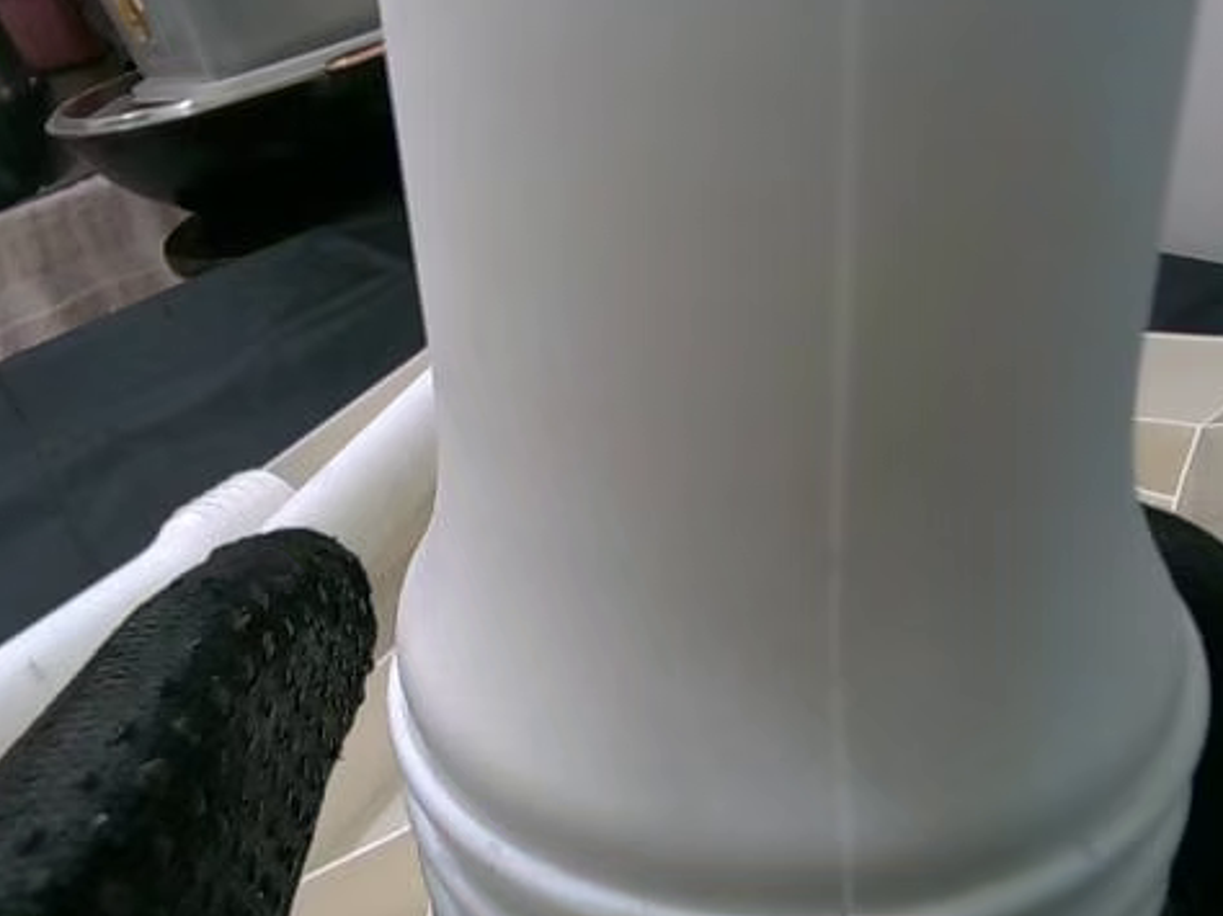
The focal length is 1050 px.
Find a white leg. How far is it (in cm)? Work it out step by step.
Position in the image: (801, 703)
Opposite edges: (439, 469), (1128, 469)
Size in the image = 1128 - 439 = 689 px
Real size ≈ 3.9 cm
Depth = focal length × real size / size in the image = 1050 × 3.9 / 689 = 5.9 cm
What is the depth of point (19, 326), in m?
0.970
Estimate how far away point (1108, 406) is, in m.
0.055
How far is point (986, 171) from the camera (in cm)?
4.8
